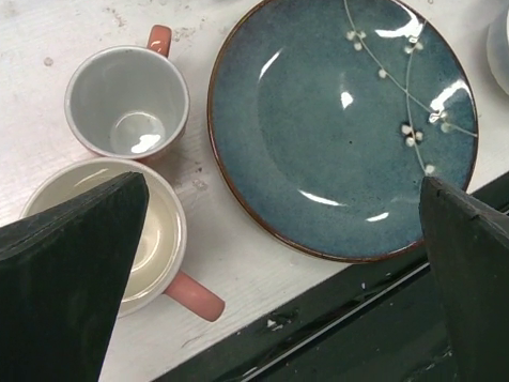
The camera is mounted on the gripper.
If the gripper needs to retreat from the mug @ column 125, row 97, does it go left or right from the camera's viewpoint? Answer: right
Would the NumPy slice img[:, :img.shape[1] // 2] include the mug? Answer: yes
